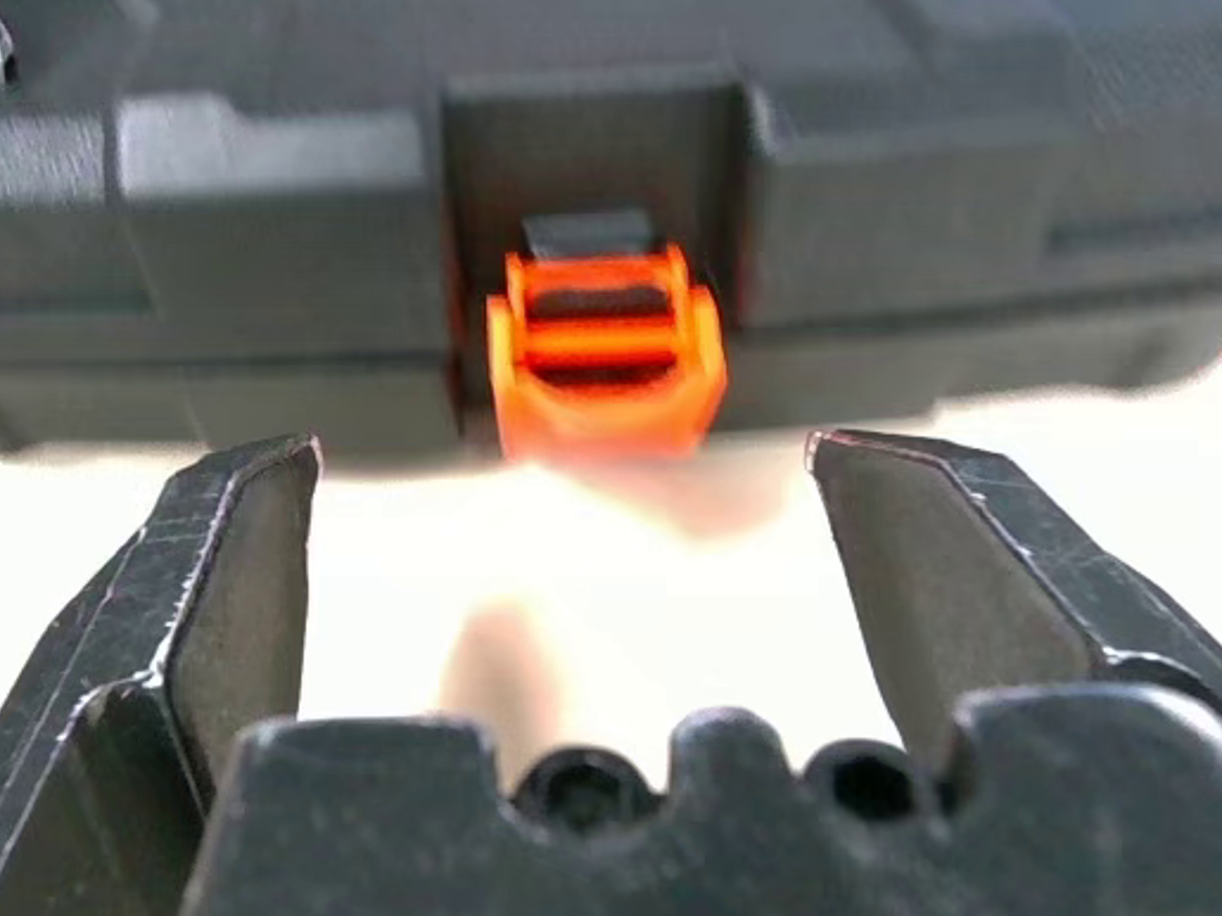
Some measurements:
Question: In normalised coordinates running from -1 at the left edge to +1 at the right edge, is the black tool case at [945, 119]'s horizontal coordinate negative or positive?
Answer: positive

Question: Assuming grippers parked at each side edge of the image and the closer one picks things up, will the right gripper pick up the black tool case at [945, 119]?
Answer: yes

